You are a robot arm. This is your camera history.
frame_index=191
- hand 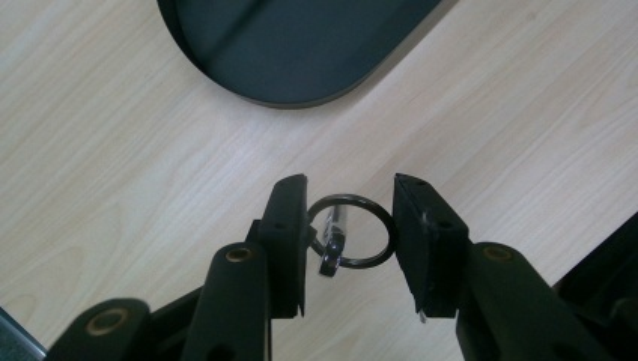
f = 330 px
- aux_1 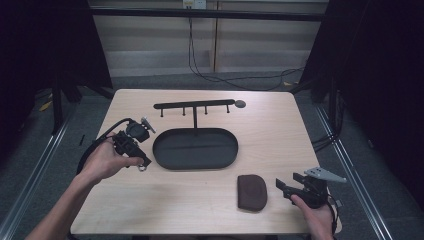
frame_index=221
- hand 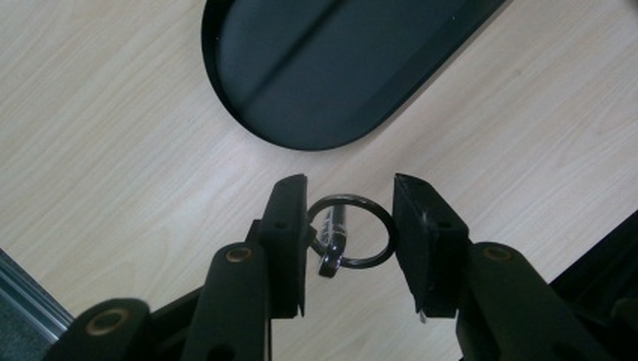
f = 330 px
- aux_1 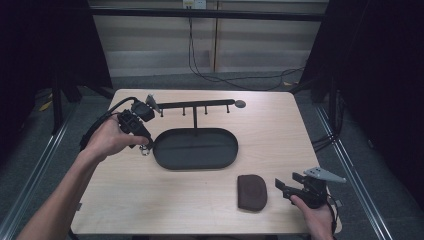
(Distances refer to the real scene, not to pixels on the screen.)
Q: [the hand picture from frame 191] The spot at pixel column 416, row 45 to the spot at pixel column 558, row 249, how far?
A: 17.3 centimeters
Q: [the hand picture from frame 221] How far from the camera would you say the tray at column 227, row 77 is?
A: 25.3 centimeters
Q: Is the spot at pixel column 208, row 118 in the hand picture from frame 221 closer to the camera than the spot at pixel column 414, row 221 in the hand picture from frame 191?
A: no
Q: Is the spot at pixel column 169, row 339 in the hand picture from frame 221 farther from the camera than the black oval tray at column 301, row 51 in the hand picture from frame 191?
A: no
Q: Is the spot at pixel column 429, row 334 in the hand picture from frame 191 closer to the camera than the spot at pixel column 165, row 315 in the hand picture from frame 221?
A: no
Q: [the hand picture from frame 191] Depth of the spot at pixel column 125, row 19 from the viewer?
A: 21.5 centimeters
